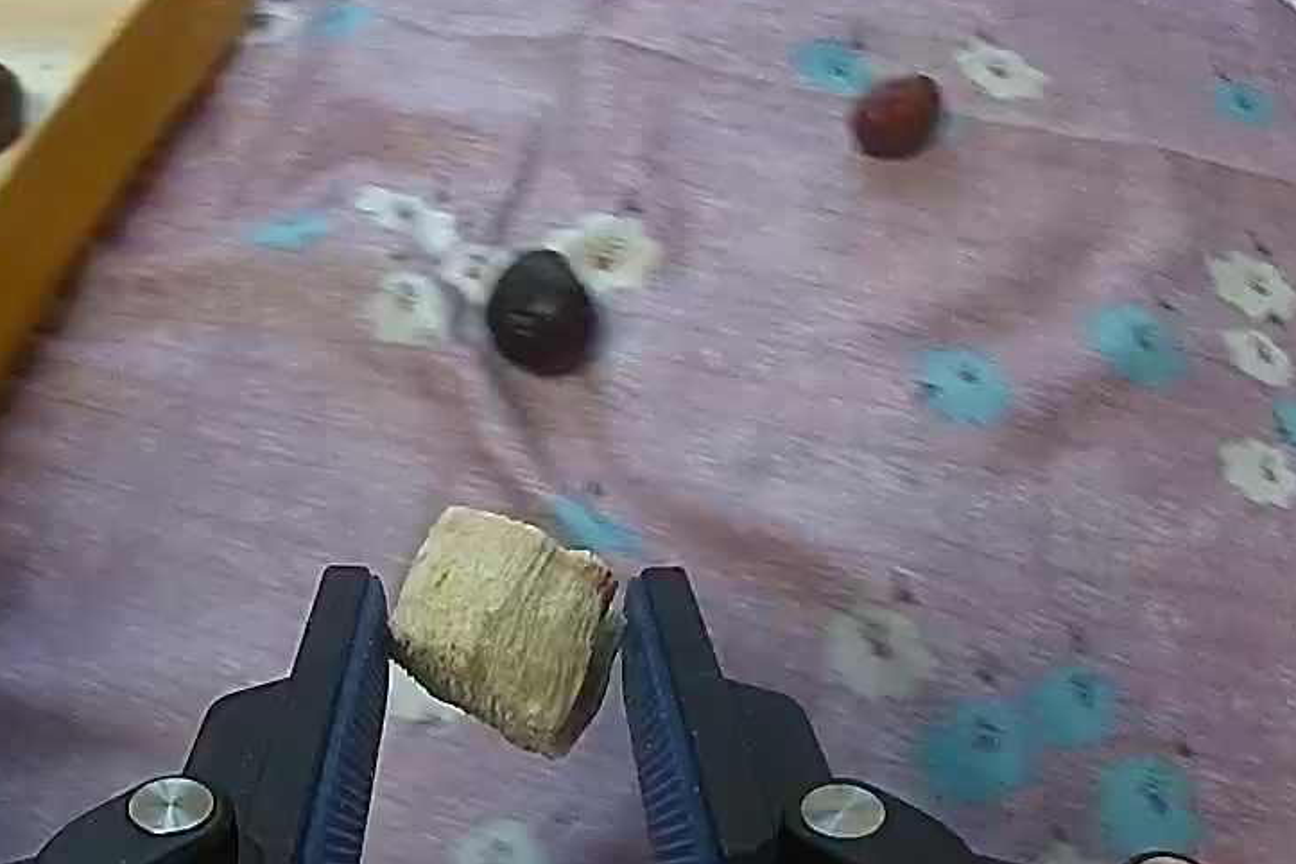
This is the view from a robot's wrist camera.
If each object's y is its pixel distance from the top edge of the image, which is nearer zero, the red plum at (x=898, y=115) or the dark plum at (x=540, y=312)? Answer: the red plum
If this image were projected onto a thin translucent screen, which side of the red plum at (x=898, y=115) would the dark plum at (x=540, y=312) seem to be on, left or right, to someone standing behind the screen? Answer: right
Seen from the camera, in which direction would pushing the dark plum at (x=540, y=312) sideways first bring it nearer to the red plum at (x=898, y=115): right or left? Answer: right
